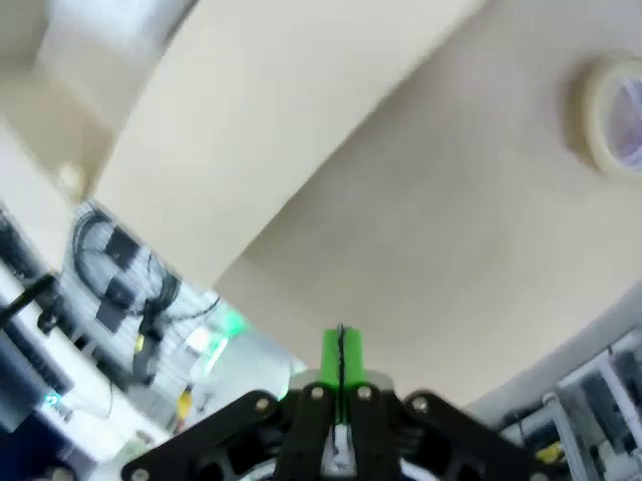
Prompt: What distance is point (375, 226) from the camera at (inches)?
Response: 13.1 in.

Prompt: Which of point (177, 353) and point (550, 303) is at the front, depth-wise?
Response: Point (550, 303).

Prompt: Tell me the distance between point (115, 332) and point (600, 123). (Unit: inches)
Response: 33.6 in.

